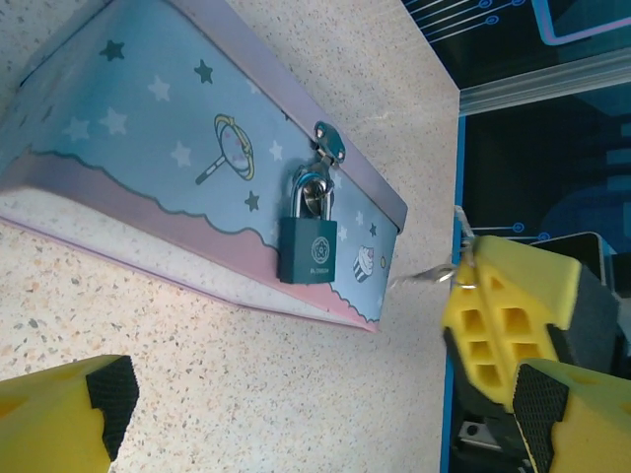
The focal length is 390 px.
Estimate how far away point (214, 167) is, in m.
0.120
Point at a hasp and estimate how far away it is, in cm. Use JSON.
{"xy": [327, 143], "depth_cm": 15.9}
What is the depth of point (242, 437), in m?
0.286
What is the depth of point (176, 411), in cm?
24.5
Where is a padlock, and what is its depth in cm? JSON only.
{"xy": [308, 248], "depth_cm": 14.0}
